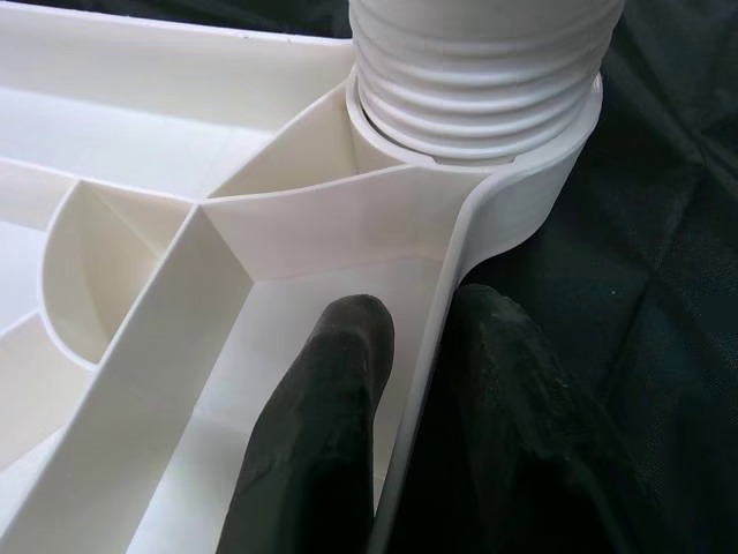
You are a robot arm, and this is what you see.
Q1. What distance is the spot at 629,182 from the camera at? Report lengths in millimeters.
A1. 133

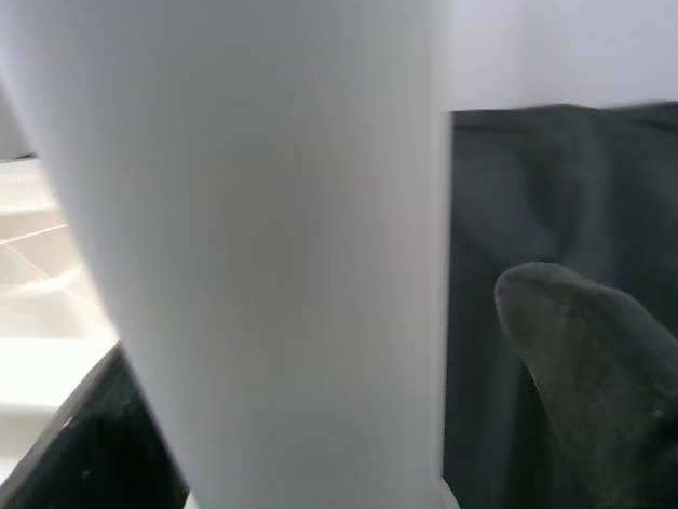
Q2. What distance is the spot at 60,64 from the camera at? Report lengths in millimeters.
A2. 66

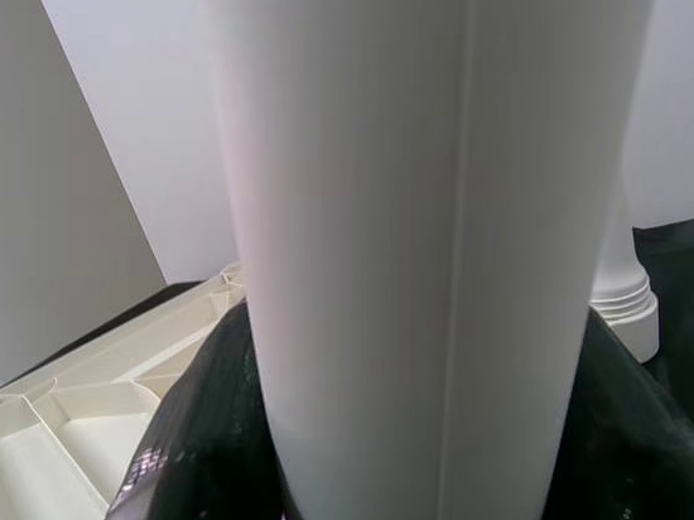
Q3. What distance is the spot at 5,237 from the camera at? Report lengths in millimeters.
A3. 814

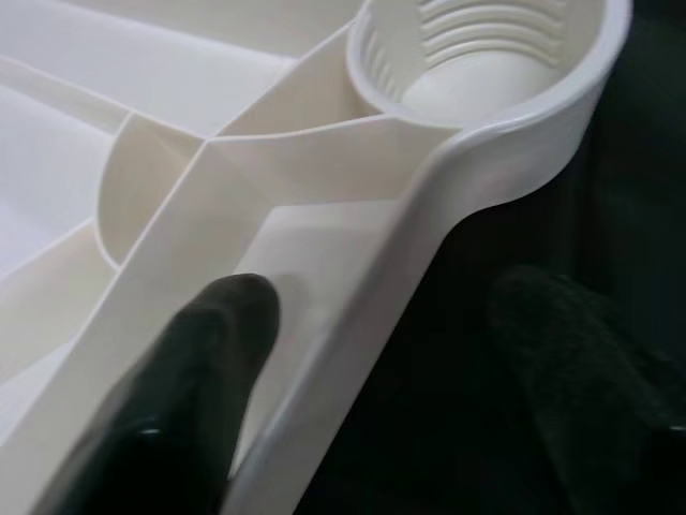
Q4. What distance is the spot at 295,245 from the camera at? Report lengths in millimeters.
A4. 141

